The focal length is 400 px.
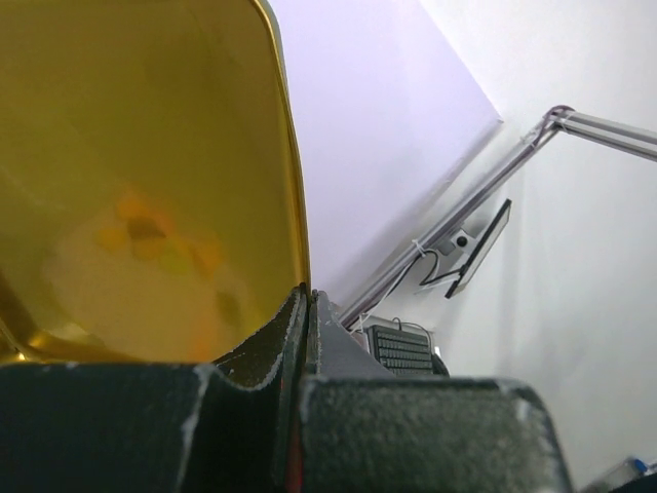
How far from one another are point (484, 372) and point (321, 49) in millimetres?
1214

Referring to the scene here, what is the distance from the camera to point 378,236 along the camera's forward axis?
97.0 cm

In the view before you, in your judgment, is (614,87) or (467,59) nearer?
(467,59)

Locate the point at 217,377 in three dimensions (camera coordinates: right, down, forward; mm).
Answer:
(-10, 12, 38)

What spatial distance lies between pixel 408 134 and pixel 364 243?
26.9cm

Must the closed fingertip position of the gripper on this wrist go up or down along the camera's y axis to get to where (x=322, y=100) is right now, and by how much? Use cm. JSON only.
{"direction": "up", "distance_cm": 30.5}

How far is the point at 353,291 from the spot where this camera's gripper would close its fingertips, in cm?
88.4

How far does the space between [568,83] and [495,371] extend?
0.98 metres

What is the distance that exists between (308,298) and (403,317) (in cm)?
107.7

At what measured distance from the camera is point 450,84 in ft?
2.81

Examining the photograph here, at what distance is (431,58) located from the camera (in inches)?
31.99

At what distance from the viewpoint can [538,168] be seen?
3.507 feet

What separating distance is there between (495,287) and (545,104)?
541 mm

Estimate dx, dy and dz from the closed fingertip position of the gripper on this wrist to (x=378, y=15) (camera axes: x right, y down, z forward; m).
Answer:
(0.101, -0.450, 0.589)

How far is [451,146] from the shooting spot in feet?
3.04

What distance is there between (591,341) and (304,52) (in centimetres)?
154.8

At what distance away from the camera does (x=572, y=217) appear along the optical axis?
1195 millimetres

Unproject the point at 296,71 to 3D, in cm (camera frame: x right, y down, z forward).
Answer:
(-5.6, -32.5, 73.2)

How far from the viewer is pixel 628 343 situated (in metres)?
1.66

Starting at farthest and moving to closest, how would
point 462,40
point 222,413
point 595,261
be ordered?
point 595,261, point 462,40, point 222,413

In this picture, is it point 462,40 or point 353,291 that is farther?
point 353,291

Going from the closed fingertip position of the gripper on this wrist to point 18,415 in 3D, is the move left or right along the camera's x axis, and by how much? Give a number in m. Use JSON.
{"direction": "left", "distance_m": 0.018}

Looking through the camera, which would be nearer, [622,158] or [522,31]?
[522,31]

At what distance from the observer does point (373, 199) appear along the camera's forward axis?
0.92m

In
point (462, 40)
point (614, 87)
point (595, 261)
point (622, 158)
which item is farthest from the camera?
point (595, 261)

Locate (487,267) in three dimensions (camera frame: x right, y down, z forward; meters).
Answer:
(0.475, 0.055, 1.188)

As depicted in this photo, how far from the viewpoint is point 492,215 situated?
3.277ft
